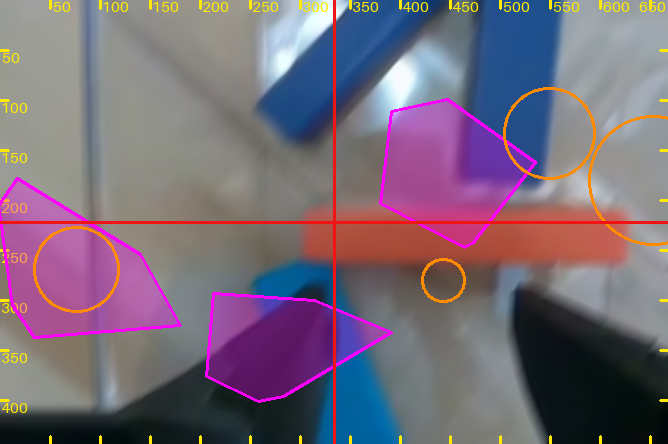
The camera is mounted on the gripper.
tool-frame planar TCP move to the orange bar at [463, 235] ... Right 1.3 centimeters; up 0.4 centimeters.
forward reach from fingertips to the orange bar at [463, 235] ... 3.1 centimeters.
